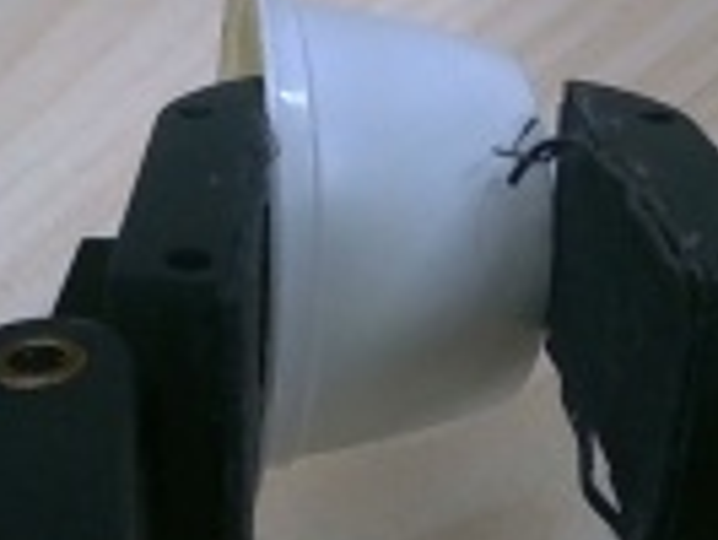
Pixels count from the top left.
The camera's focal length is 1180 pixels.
Subtracting the depth of the point at (78, 429) from that of the small white cup at (391, 229) gives 3.4 cm.
The point at (342, 299) is at a depth of 9.9 cm.
Checking the point at (493, 186) against the point at (661, 35), the one with less depth is the point at (493, 186).
From the lens, the point at (655, 315) is about 8.3 cm away.
Judging by eye, the point at (520, 353) is 11.6 cm from the camera.
Relative to the camera, the point at (591, 132) sits at a depth of 9.9 cm.
